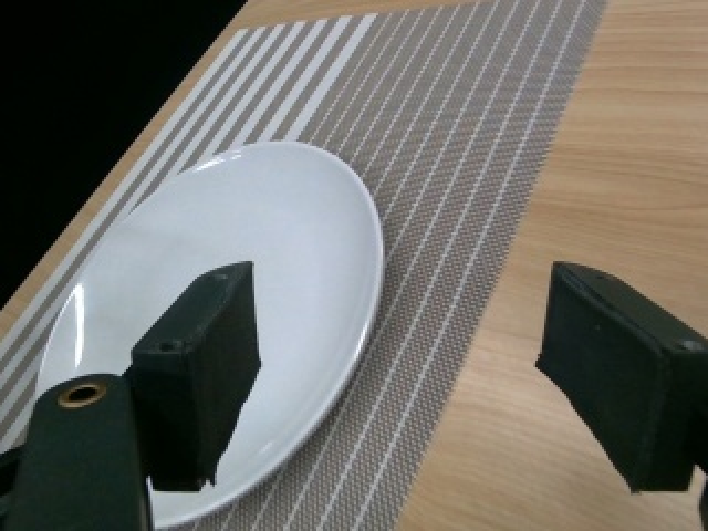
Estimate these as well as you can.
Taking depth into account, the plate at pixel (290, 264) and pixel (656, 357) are 0.19 meters apart.
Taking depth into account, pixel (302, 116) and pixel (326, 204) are 0.10 meters apart.
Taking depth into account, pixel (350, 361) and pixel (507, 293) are 0.07 meters apart.
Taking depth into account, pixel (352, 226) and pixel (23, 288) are 0.27 meters apart.
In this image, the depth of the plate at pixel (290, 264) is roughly 0.24 meters.
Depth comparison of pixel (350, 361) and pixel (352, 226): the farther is pixel (352, 226).
